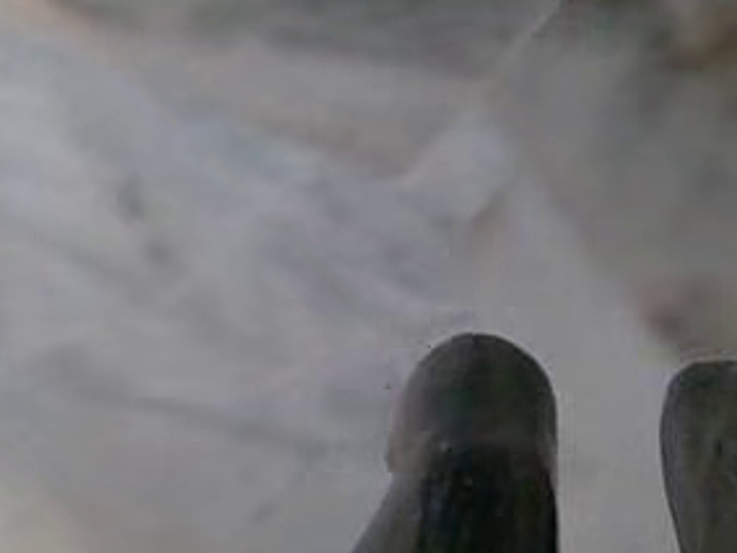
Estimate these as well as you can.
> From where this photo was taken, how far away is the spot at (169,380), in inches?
26.2 inches
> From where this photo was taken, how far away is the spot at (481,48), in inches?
27.2 inches
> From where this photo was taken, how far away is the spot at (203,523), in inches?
25.5 inches
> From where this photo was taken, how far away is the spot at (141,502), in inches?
25.7 inches
